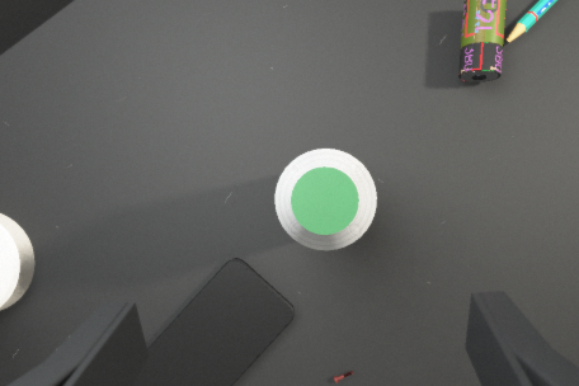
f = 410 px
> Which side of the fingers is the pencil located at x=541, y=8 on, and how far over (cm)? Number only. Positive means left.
-18.3
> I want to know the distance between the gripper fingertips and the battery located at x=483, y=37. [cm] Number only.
29.3
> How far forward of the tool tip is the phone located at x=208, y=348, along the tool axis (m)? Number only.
0.184
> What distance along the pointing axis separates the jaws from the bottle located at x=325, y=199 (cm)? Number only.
7.4
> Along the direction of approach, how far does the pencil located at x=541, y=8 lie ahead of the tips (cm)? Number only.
28.6
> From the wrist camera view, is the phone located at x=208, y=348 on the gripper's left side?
yes
